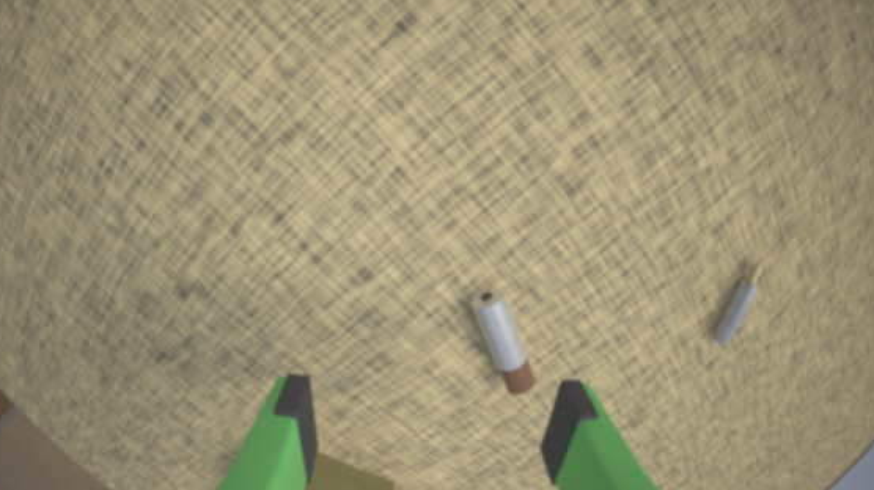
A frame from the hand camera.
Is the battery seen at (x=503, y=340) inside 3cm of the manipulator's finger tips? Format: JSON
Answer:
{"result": false}
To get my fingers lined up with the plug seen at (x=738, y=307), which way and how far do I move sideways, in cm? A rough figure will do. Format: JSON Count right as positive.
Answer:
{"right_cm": 16}
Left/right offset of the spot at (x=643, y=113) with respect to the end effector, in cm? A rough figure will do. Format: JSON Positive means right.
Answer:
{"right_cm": 9}
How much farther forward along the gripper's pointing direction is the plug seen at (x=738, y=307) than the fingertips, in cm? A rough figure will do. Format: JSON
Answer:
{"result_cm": 7}
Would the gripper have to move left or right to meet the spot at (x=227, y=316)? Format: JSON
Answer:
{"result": "left"}
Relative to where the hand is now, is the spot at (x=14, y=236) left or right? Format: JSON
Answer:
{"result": "left"}
